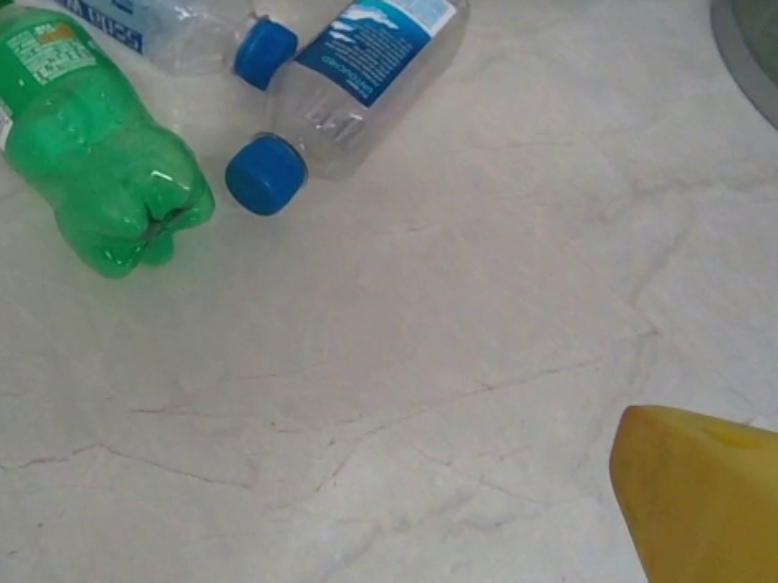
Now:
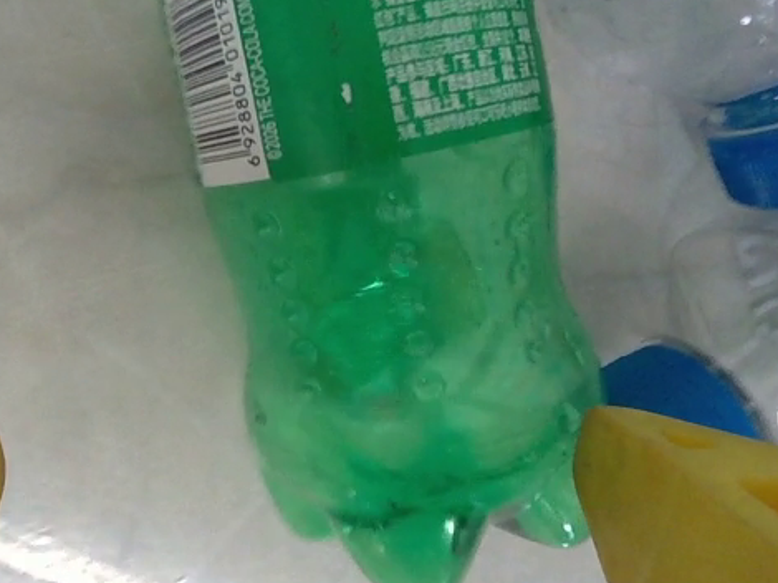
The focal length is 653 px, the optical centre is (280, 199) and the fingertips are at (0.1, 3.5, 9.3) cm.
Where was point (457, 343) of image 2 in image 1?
[94, 130]
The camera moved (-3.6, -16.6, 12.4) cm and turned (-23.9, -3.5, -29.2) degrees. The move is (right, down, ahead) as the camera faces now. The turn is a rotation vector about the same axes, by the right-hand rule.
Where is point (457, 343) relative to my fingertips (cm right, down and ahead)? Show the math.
Same point in image 1: (94, 130)
Lens distortion: small
With the camera's turn undone = (94, 130) rotated by (23.9, 3.5, 29.2) degrees = (249, -253)
Shift in y = -253 - 343 = -596 px
Pixels from centre = -253 - 199 = -452 px
Depth = (focal length * move down - pixels from centre * move ahead) / shift = (653 * (-16.6) - (-452) * 12.4) / (-596) = (-10839.8 - (-5604.8)) / (-596) = -5235 / (-596) = 8.8 cm
Right of the camera = (x - centre x) * depth / focal length = (457 - 280) * 8.8 / 653 = 2.4 cm
Down from the camera = (y - centre y) * depth / focal length = (343 - 199) * 8.8 / 653 = 1.9 cm
Offset = (right, down, depth) - fingertips = (2.4, 1.9, 8.8) - (0.1, 3.5, 9.3) = (2.3, -1.6, -0.5) cm
Between the fingers? maybe
